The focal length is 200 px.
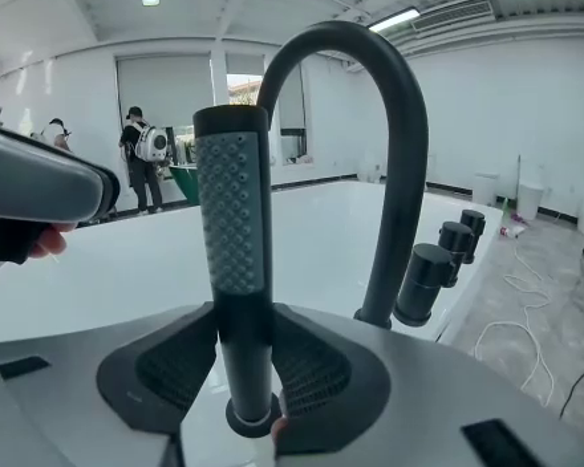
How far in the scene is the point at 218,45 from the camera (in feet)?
7.287

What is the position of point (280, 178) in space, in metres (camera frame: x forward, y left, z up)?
(3.733, 0.196, 1.053)

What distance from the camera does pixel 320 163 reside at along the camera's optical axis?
13.609 feet

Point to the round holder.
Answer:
[252,431]

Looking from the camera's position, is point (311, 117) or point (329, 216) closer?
point (329, 216)

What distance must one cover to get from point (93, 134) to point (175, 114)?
134.0 centimetres

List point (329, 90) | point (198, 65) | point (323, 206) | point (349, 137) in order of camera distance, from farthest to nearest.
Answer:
point (349, 137)
point (329, 90)
point (198, 65)
point (323, 206)

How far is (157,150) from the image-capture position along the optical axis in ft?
6.128

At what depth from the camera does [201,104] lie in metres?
2.594

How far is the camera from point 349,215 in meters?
0.959

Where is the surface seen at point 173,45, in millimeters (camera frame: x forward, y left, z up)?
(1863, 1661, 2853)

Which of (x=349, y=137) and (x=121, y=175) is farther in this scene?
(x=349, y=137)

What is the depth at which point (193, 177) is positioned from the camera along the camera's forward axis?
2.259 meters

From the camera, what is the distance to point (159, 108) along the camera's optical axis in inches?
89.06

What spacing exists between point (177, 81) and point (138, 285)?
3.394 meters

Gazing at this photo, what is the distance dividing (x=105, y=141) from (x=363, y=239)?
11.222 feet

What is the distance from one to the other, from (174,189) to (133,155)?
3.030 ft

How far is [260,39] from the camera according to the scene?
2.387 meters
